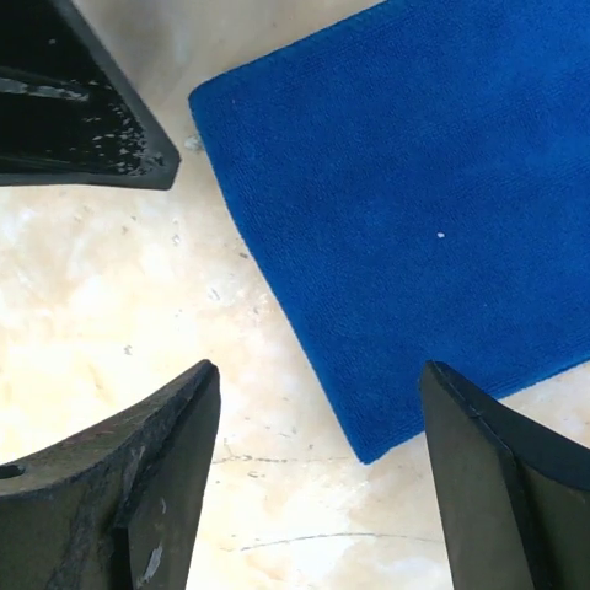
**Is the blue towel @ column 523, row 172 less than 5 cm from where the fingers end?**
nope

